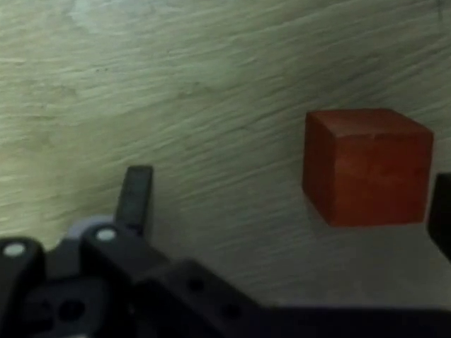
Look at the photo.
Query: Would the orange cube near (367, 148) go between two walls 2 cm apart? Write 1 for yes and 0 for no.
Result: 0
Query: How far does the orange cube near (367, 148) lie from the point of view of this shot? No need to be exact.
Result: It's about 19 cm away.
